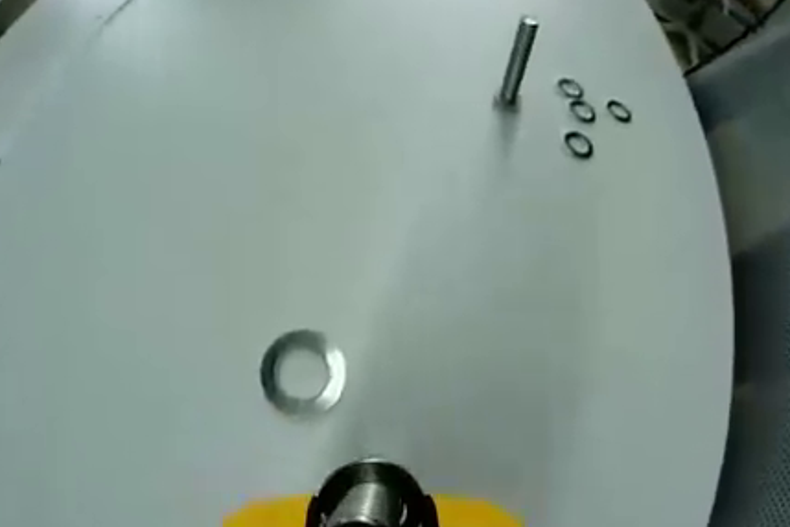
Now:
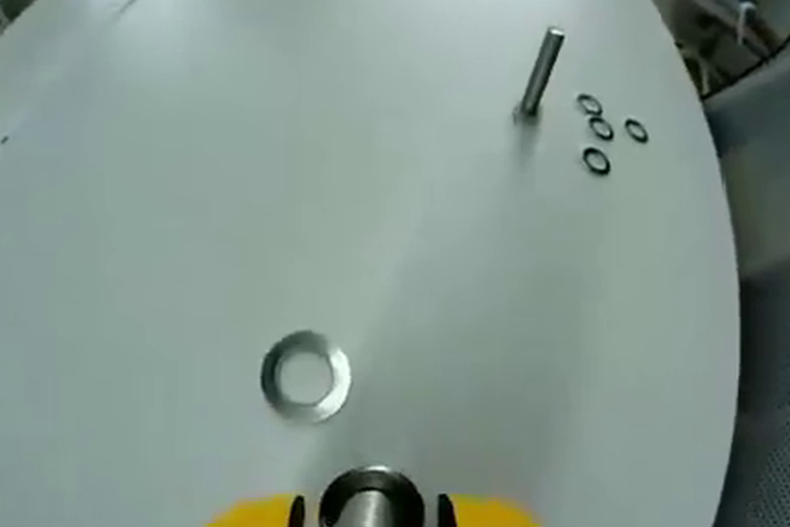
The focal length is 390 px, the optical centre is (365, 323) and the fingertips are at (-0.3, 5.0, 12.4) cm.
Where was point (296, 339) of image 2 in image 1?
[293, 338]
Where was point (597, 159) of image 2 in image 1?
[580, 142]
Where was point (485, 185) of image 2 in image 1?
[468, 177]
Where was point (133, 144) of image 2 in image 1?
[126, 159]
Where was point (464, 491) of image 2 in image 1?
[457, 487]
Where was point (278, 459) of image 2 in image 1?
[285, 458]
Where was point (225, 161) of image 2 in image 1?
[216, 170]
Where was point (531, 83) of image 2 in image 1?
[508, 73]
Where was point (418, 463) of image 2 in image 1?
[417, 454]
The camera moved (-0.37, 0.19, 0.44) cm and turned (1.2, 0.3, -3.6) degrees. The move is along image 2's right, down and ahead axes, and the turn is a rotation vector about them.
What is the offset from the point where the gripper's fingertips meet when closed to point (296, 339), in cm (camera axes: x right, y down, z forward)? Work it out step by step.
In image 1: (293, 338)
Lens distortion: small
Without the rotation = (293, 338) rotated by (-1.2, -0.3, 3.6) degrees = (290, 342)
Parallax in x = 290 - 296 = -6 px, too small to triangulate
Estimated depth ≈ 15.9 cm
Right of the camera = (x - centre x) * depth / focal length = (296 - 365) * 15.9 / 390 = -2.8 cm
Down from the camera = (y - centre y) * depth / focal length = (339 - 323) * 15.9 / 390 = 0.7 cm
Offset = (right, down, depth) - fingertips = (-2.8, 0.7, 15.9) - (-0.3, 5.0, 12.4) = (-2.5, -4.3, 3.5) cm
Would closing now pinch that exact spot? no
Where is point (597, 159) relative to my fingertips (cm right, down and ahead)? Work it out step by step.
In image 1: (580, 142)
Lens distortion: too large to triangulate
Estimated depth ≈ 17.8 cm
Right of the camera ≈ 13.1 cm
Down from the camera ≈ -9.2 cm
Offset = (right, down, depth) - fingertips = (13.1, -9.2, 17.8) - (-0.3, 5.0, 12.4) = (13.4, -14.2, 5.4) cm
Would closing now pinch that exact spot? no
